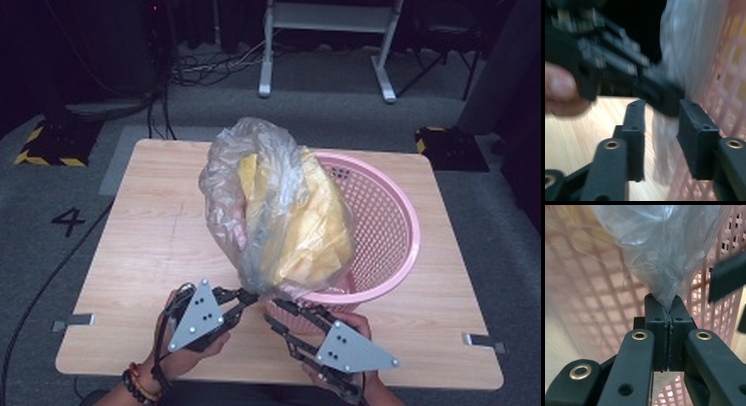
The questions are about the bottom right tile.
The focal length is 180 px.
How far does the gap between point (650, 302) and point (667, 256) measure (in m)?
0.026

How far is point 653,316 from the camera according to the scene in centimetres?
8.5

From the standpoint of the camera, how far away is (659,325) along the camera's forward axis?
0.265 feet

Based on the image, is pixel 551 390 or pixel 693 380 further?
pixel 693 380

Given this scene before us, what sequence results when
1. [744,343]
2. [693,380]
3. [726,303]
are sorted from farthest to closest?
[744,343] > [726,303] > [693,380]

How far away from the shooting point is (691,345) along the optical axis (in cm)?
7.0

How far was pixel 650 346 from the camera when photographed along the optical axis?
0.220 ft

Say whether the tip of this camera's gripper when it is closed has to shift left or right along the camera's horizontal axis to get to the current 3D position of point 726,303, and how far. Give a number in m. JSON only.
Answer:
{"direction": "right", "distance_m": 0.059}

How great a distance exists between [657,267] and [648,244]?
0.040 ft

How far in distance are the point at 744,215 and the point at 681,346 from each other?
0.305ft

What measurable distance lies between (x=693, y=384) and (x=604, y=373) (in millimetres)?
35

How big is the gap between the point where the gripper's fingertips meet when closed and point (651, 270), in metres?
0.032

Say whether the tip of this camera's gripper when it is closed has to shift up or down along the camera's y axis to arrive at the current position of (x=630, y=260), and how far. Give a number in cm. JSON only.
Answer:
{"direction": "up", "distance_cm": 2.9}

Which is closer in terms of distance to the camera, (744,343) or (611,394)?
(611,394)

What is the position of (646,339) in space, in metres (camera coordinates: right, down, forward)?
(0.001, 0.013, 0.072)

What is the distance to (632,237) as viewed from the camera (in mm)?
86

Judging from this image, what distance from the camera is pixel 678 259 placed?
95mm

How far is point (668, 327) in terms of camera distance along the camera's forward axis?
8.3cm

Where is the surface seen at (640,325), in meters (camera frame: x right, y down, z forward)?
(-0.002, 0.010, 0.096)

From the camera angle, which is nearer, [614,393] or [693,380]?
[614,393]

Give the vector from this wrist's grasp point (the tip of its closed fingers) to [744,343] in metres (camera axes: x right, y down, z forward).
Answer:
(0.152, 0.056, 0.183)

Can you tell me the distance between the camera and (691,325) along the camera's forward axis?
83mm

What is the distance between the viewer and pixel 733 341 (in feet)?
0.998

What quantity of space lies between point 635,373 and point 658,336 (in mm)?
30

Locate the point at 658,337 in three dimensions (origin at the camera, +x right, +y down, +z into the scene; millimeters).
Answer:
(6, 15, 82)

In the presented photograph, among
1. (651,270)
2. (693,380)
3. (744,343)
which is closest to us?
(693,380)

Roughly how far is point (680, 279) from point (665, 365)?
46mm
